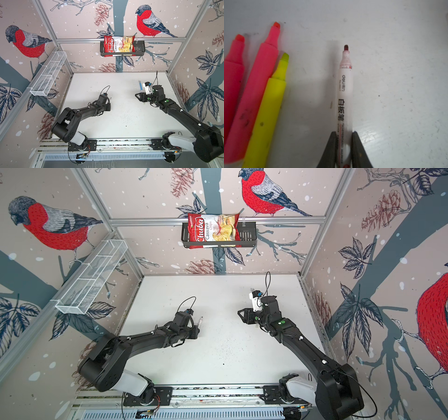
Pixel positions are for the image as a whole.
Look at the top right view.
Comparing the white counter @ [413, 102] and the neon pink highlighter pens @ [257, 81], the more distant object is the white counter.
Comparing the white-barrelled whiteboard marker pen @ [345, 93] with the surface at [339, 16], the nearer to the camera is the white-barrelled whiteboard marker pen @ [345, 93].
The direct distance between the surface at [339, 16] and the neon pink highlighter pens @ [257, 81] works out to 116 mm.
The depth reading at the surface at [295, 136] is 102 mm.
